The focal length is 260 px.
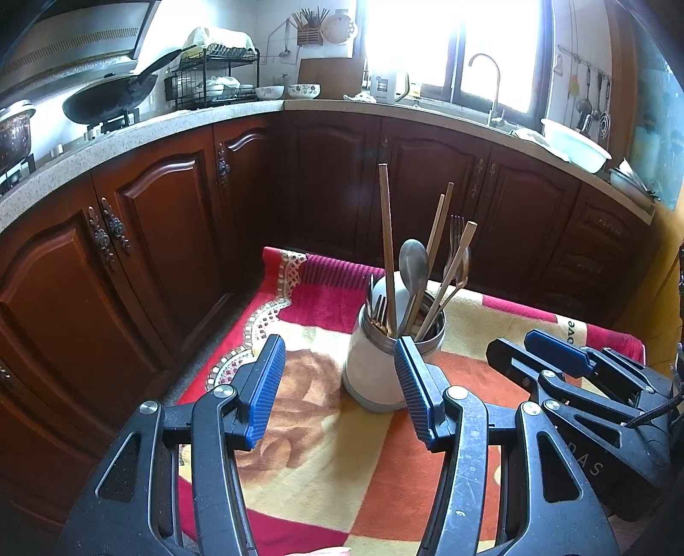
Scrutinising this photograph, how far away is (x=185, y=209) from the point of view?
63.4 cm

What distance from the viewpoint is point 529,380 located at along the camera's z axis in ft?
0.323

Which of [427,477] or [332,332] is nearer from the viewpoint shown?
[427,477]

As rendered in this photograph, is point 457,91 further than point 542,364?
Yes

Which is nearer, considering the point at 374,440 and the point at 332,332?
the point at 374,440

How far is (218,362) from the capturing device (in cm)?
32.8

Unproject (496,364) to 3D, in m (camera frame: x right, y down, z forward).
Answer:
(0.092, 0.049, 0.128)

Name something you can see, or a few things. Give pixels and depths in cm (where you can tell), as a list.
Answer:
- patterned cloth [324, 461]: 23.5 cm
- fork [456, 233]
- counter [240, 111]: 66.6 cm
- wok [115, 92]
- white utensil jar [376, 367]: 24.2 cm

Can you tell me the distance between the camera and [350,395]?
11.86 inches

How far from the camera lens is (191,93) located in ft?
2.757

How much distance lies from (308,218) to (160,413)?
45.51 inches

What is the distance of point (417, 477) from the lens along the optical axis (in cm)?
22.0

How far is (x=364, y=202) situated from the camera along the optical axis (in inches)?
41.02

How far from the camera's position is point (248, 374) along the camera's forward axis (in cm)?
9.3

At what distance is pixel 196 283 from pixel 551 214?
51.50 inches

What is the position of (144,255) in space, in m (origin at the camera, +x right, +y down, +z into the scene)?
(-0.487, -0.061, 0.529)

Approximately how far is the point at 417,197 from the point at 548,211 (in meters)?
0.545

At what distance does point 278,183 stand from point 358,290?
0.864m
